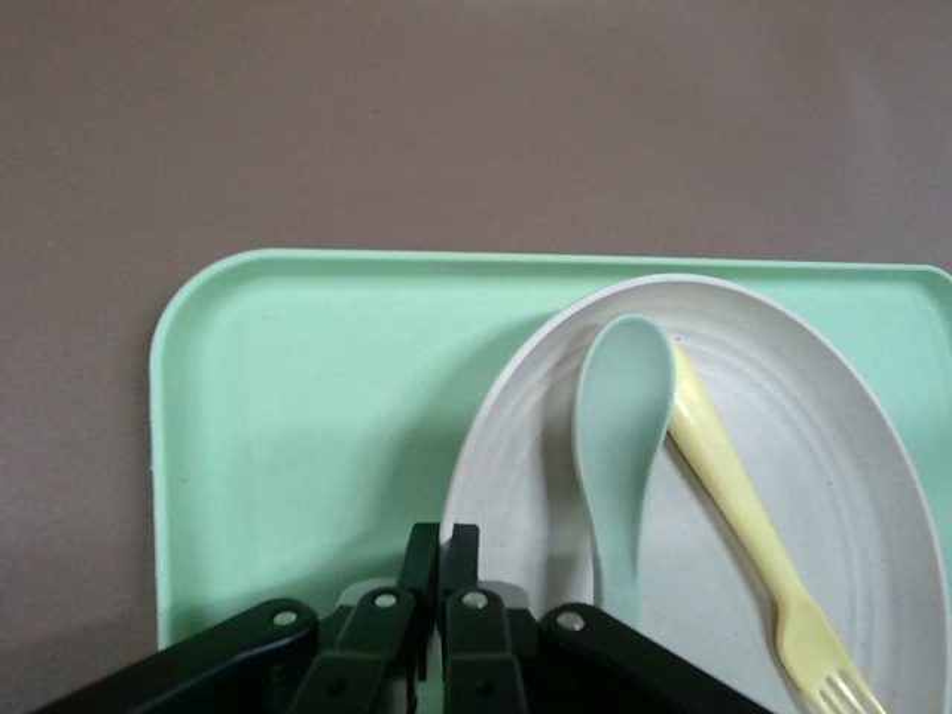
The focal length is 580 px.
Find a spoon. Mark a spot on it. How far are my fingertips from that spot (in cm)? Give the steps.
Where the fingertips would meet: at (444, 581), depth ≈ 16.4 cm
Spoon: at (626, 378), depth ≈ 17.6 cm
Ahead = object depth - fingertip depth = 17.6 - 16.4 = 1.2 cm
Right of the fingertips ≈ 5.5 cm
Down from the fingertips ≈ -5.8 cm
Distance = √(ahead² + right² + down²) = √(1.2² + 5.5² + (-5.8)²) = 8.1 cm
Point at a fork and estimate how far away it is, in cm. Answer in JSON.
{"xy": [814, 658], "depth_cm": 18.9}
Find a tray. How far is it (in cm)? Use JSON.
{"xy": [322, 378], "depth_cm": 17.6}
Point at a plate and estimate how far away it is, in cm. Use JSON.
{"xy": [818, 445], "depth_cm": 20.7}
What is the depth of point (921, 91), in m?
0.333
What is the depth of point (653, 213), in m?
0.243
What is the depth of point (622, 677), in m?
0.095
